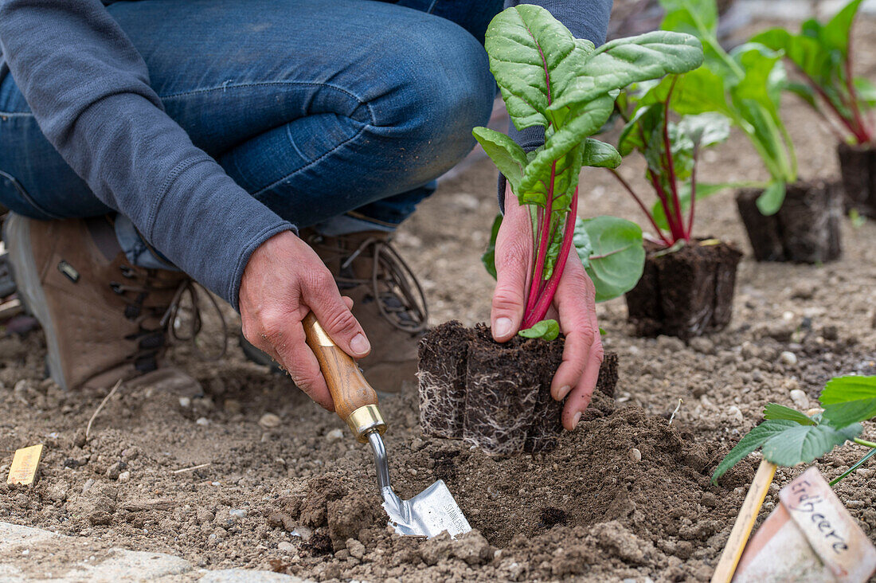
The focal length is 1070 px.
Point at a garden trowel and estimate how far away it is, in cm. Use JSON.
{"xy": [369, 432], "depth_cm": 79.7}
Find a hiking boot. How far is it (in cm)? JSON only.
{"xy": [378, 301], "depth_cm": 105.2}
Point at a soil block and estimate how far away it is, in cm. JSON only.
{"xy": [493, 389], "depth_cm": 80.9}
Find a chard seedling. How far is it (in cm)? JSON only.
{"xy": [668, 158], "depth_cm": 109.9}
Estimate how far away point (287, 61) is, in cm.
93.7
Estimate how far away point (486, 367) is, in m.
0.805
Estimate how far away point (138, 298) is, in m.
1.072
